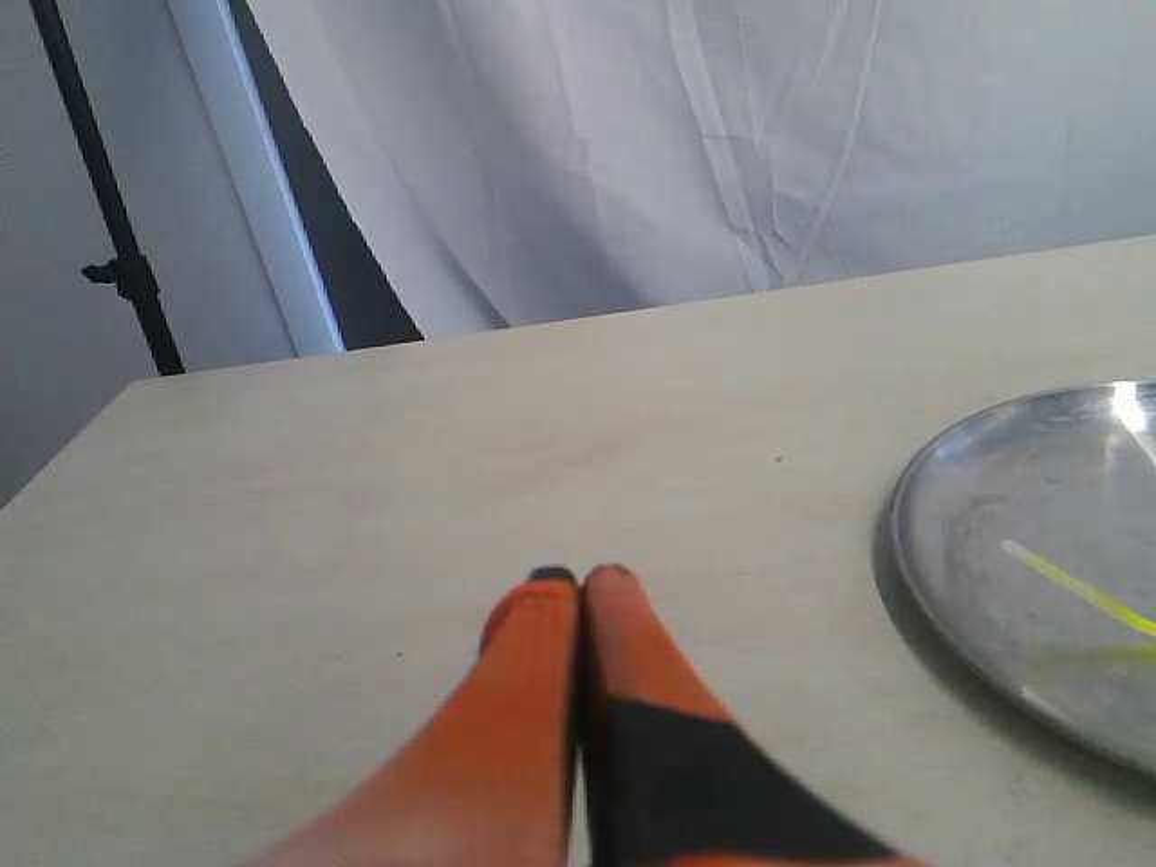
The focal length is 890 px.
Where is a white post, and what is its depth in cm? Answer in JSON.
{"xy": [255, 201], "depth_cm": 91.6}
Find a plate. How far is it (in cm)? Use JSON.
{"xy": [940, 578], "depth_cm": 37.0}
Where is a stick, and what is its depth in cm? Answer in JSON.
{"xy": [1075, 589], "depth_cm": 36.0}
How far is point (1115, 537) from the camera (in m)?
0.383
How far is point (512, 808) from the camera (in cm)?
6.5
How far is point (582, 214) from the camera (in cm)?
80.4
